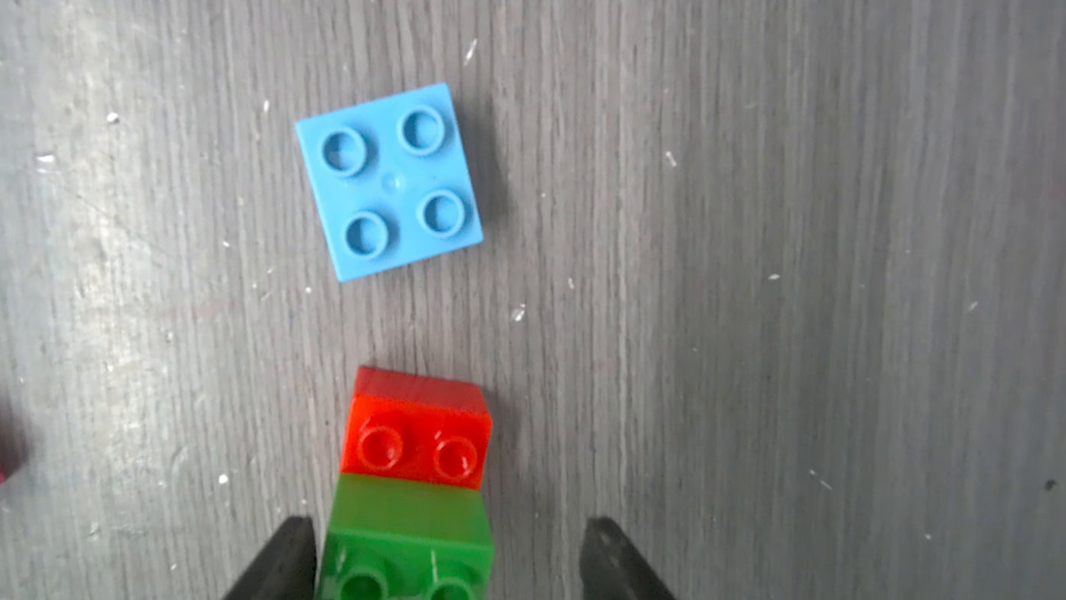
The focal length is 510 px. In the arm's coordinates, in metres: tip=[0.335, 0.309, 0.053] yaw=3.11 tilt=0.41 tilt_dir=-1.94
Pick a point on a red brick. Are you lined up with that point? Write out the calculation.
Red brick: at (414, 438)
Spot straight below the gripper: (471, 540)
Offset right in the picture ≈ -0.009 m
Offset up in the picture ≈ 0.014 m
Picture right, in the arm's axes = (cos(yaw), sin(yaw)) = (cos(3.11), sin(3.11)) = (-1.000, 0.032)
Picture up, in the arm's axes = (-sin(yaw), cos(yaw)) = (-0.032, -1.000)
Move = offset right * picture right + offset up * picture up = -0.009 * (-1.000, 0.032) + 0.014 * (-0.032, -1.000) = (0.009, -0.014) m
New position = tip + move = (0.335, 0.309) + (0.009, -0.014) = (0.344, 0.295) m
Length of the move = sqrt(0.009^2 + (-0.014)^2) = 0.017 m
Lined up (within 0.02 m)? 0.017 < 0.02, so yes
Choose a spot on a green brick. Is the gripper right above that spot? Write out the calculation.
Green brick: at (402, 588)
Spot straight below the gripper: (471, 540)
Offset right in the picture ≈ -0.013 m
Offset up in the picture ≈ -0.005 m
Picture right, in the arm's axes = (cos(yaw), sin(yaw)) = (cos(3.11), sin(3.11)) = (-1.000, 0.032)
Picture up, in the arm's axes = (-sin(yaw), cos(yaw)) = (-0.032, -1.000)
Move = offset right * picture right + offset up * picture up = -0.013 * (-1.000, 0.032) + (-0.005) * (-0.032, -1.000) = (0.013, 0.005) m
New position = tip + move = (0.335, 0.309) + (0.013, 0.005) = (0.348, 0.314) m
Length of the move = sqrt(0.013^2 + 0.005^2) = 0.014 m
Lined up (within 0.02 m)? 0.014 < 0.02, so yes
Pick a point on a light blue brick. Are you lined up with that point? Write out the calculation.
Light blue brick: at (387, 181)
Spot straight below the gripper: (471, 540)
Offset right in the picture ≈ -0.015 m
Offset up in the picture ≈ 0.063 m
Picture right, in the arm's axes = (cos(yaw), sin(yaw)) = (cos(3.11), sin(3.11)) = (-1.000, 0.032)
Picture up, in the arm's axes = (-sin(yaw), cos(yaw)) = (-0.032, -1.000)
Move = offset right * picture right + offset up * picture up = -0.015 * (-1.000, 0.032) + 0.063 * (-0.032, -1.000) = (0.013, -0.063) m
New position = tip + move = (0.335, 0.309) + (0.013, -0.063) = (0.348, 0.246) m
Length of the move = sqrt(0.013^2 + (-0.063)^2) = 0.064 m
Lined up (within 0.02 m)? 0.064 >= 0.02, so no
